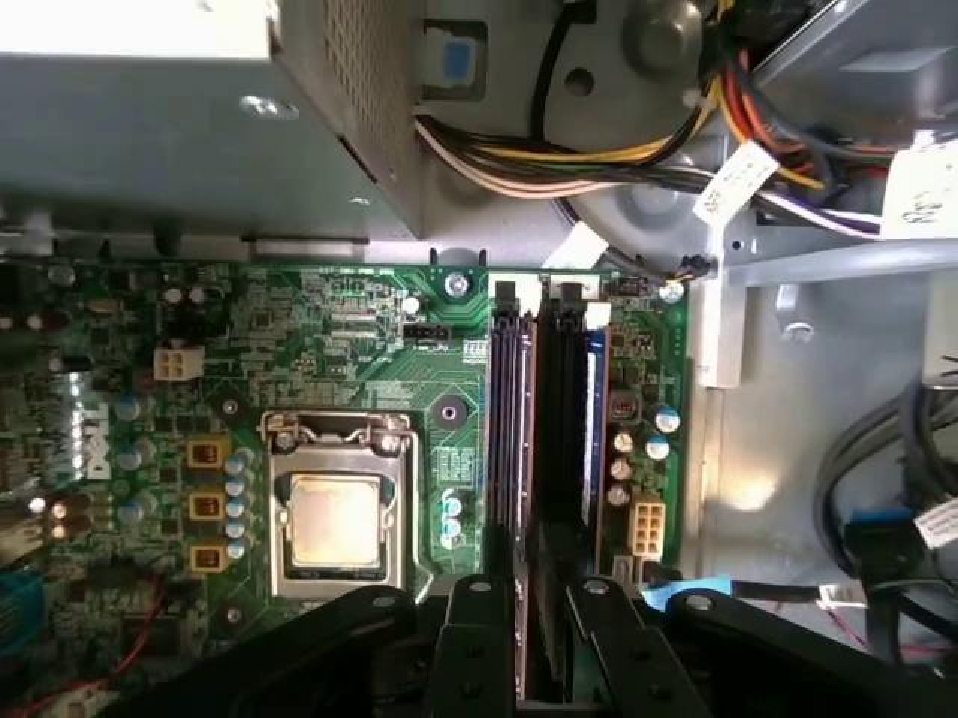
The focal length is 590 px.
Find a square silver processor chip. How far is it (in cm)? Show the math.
Position in the image: (334, 509)
Edges: (334, 474), (334, 567)
Size in pixels = 567 - 474 = 93 px
True size ≈ 3.3 cm
Depth = focal length × true size / size in pixels = 590 × 3.3 / 93 = 20.9 cm
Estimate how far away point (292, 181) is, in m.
0.111
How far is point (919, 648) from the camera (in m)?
0.214
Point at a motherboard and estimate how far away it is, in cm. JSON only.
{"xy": [247, 442], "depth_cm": 20.2}
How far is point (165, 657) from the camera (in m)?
0.210
